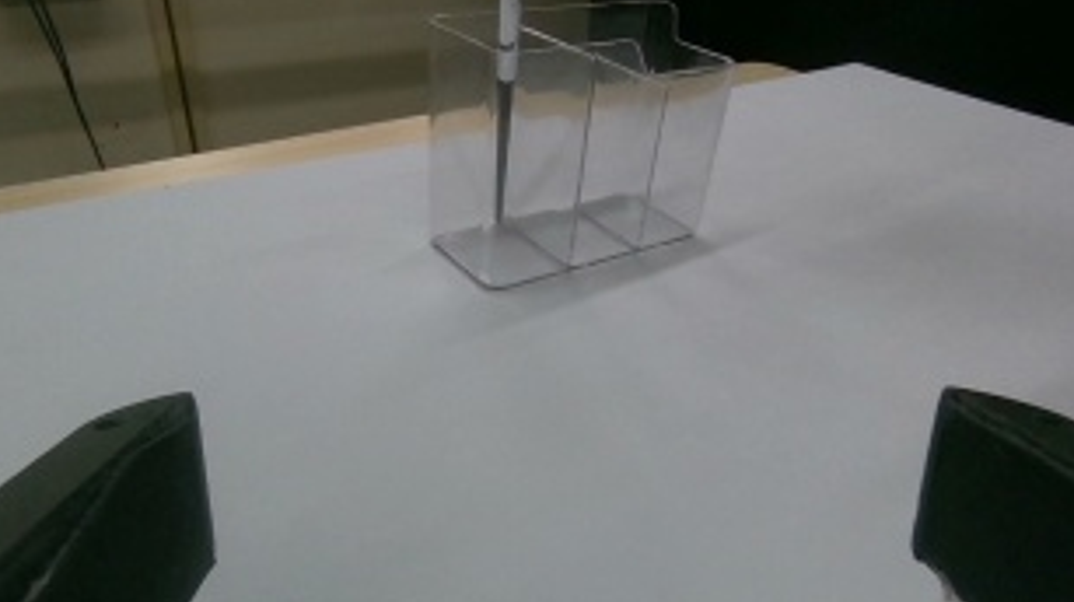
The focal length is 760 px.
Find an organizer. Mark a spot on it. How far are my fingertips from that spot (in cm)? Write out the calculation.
Where the fingertips would meet: at (552, 421), depth ≈ 11.4 cm
Organizer: at (617, 89), depth ≈ 30.4 cm
Forward = object depth - fingertip depth = 30.4 - 11.4 = 19.0 cm
Right of the fingertips ≈ 4.2 cm
Down from the fingertips ≈ -12.1 cm
Distance = sqrt(forward^2 + right^2 + down^2) = sqrt(19.0^2 + 4.2^2 + (-12.1)^2) = 22.9 cm
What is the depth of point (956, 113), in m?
0.572
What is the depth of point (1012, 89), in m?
1.044
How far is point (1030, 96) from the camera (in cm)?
103.0
